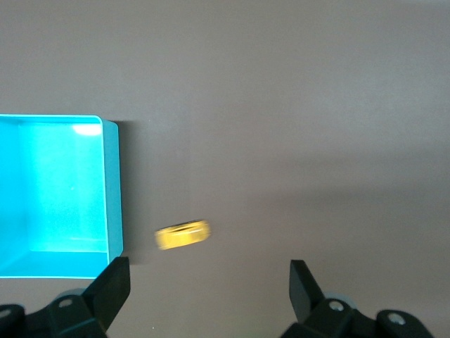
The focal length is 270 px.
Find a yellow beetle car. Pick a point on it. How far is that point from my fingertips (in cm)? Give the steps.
Where the fingertips would meet: pixel (210, 275), depth ≈ 16.4 cm
Yellow beetle car: pixel (183, 234), depth ≈ 63.0 cm
Ahead = object depth - fingertip depth = 63.0 - 16.4 = 46.6 cm
Right of the fingertips ≈ -9.0 cm
Down from the fingertips ≈ 8.1 cm
Total distance = sqrt(ahead^2 + right^2 + down^2) = sqrt(46.6^2 + (-9.0)^2 + 8.1^2) = 48.1 cm
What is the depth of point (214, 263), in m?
0.643
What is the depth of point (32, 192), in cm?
61.8
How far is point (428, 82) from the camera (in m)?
0.590
